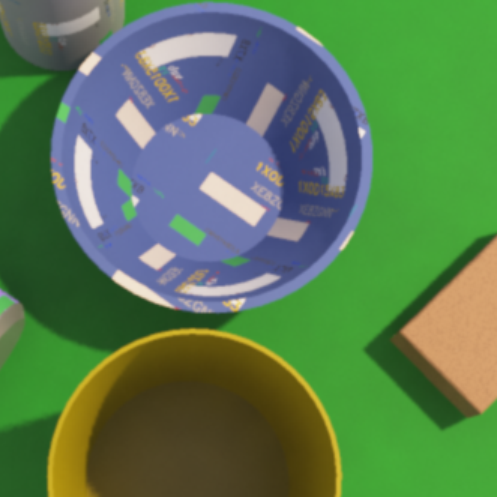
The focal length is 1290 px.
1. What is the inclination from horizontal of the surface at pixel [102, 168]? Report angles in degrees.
Roughly 62 degrees.
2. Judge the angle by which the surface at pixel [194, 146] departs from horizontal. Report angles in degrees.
Roughly 0 degrees.
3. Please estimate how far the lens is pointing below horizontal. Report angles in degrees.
Roughly 78 degrees.
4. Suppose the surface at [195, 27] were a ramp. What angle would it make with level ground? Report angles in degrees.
Roughly 69 degrees.
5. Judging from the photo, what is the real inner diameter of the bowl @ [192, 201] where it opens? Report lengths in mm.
Roughly 113 millimetres.
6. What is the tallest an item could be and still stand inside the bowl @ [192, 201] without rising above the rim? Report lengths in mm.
Roughly 52 millimetres.
